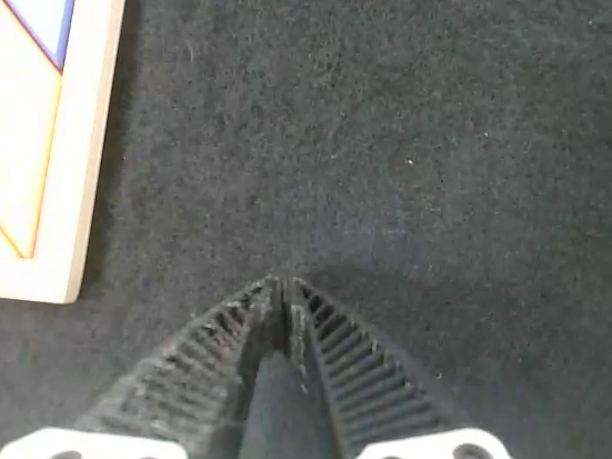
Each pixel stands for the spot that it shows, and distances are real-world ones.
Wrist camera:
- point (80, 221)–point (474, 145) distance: 110 millimeters
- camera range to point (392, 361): 98 millimeters
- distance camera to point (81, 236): 138 millimeters
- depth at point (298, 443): 138 millimeters
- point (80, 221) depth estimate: 135 millimeters
